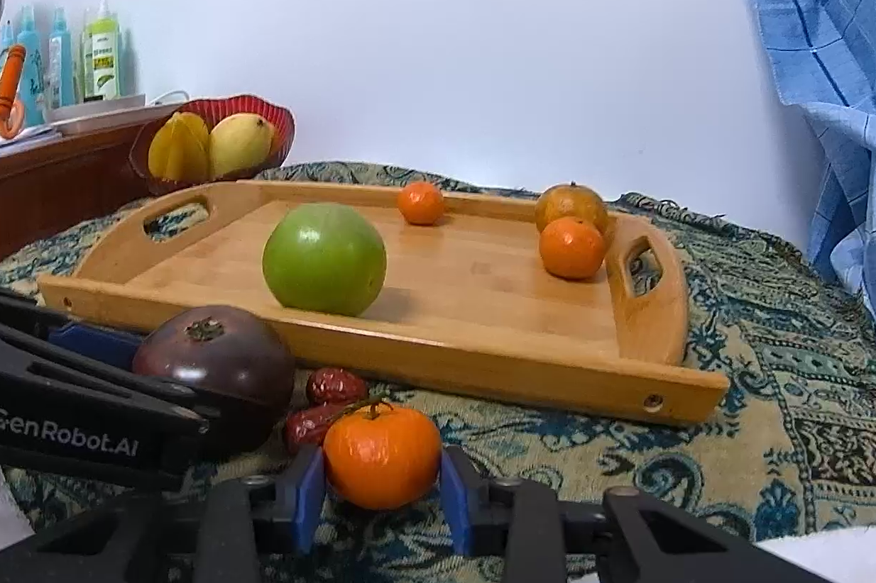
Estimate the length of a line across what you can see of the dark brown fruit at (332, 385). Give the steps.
Real span ≈ 2.5 cm
Edge pixels: (306, 387), (366, 383)
Span in the image = √((366 − 306)² + (387 − 383)²) = 60 px
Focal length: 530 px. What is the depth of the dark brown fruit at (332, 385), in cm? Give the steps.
Depth = focal length × real span ÷ span in the image = 530 × 2.5 ÷ 60 = 22.1 cm
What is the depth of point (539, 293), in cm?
29.9
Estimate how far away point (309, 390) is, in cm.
21.6
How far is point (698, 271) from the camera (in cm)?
35.8
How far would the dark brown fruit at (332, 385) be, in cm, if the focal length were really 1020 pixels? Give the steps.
Depth = focal length × real span ÷ span in the image = 1020 × 2.5 ÷ 60 = 42.5 cm
